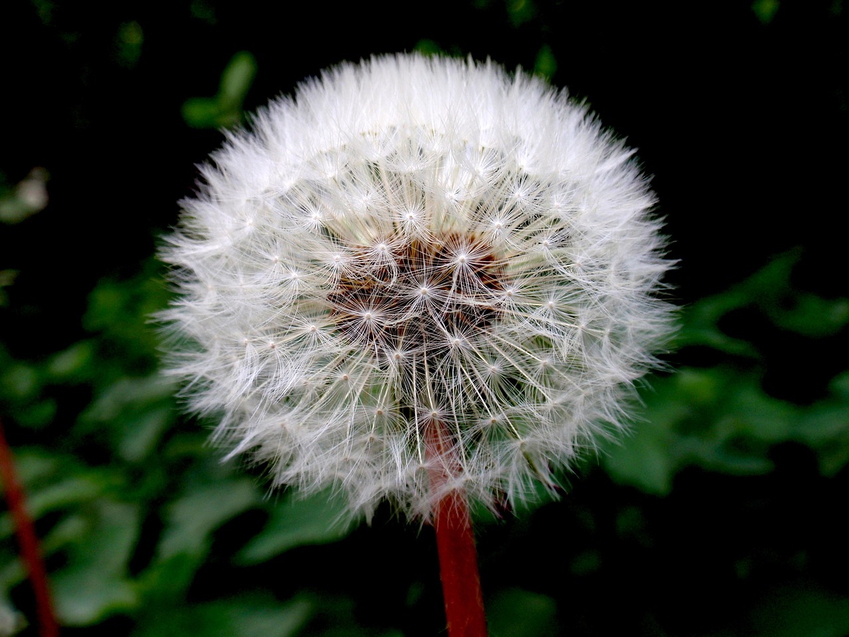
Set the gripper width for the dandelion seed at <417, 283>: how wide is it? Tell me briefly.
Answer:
Approximately 1.7 inches.
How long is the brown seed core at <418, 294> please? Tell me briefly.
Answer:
close to 0.6 inches
